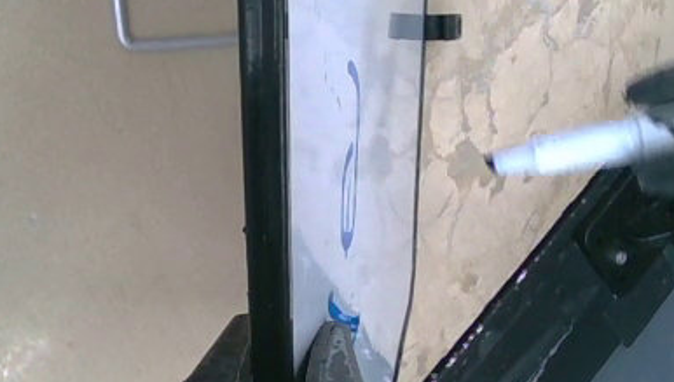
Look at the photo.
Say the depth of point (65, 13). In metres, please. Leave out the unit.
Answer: 0.313
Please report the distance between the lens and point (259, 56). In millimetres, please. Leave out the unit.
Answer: 99
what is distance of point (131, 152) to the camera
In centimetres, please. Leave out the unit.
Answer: 33.9
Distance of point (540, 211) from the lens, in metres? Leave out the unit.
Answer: 0.480
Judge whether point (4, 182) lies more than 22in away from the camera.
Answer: No.
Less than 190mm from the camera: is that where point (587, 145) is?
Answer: Yes.
